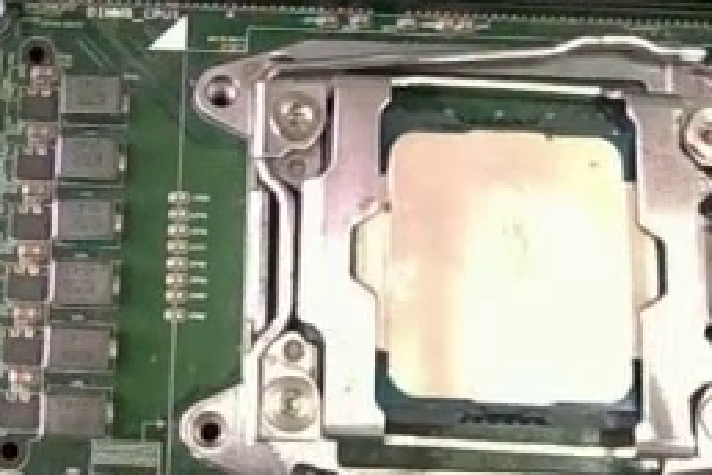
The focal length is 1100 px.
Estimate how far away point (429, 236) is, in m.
0.178
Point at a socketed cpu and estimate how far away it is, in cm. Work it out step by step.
Pixel: (509, 263)
Endpoints: (357, 267), (633, 267)
Span in the image = 633 − 357 = 276 px
Physical span ≈ 4.5 cm
Depth = focal length × physical span ÷ span in the image = 1100 × 4.5 ÷ 276 = 17.9 cm
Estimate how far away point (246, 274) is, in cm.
18.1
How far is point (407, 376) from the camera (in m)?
0.173
